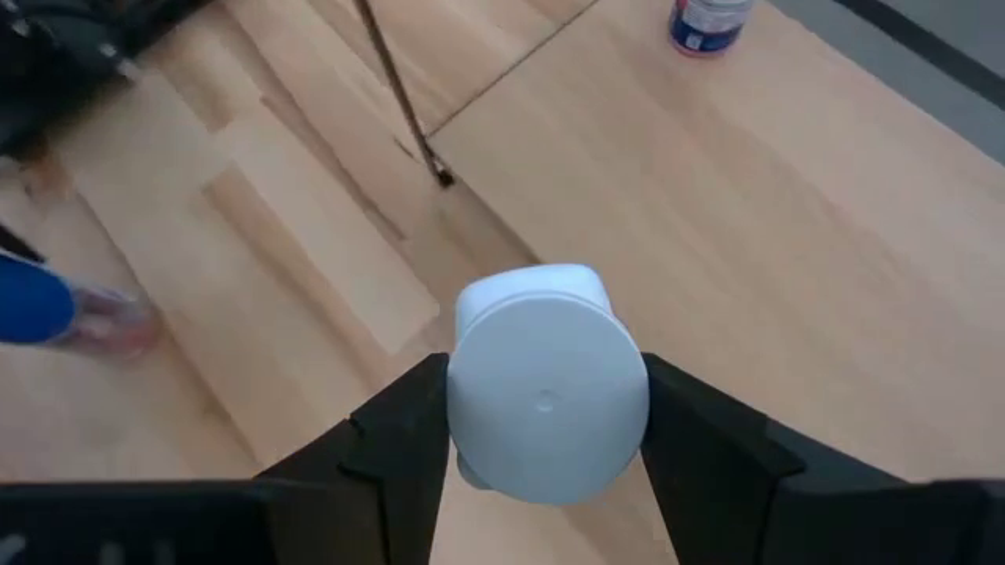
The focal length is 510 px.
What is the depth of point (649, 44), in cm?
28.3
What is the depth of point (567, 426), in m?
0.093
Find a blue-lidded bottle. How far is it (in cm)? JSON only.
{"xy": [699, 30], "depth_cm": 26.1}
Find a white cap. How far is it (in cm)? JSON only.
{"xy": [545, 371], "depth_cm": 9.3}
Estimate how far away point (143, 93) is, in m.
0.370
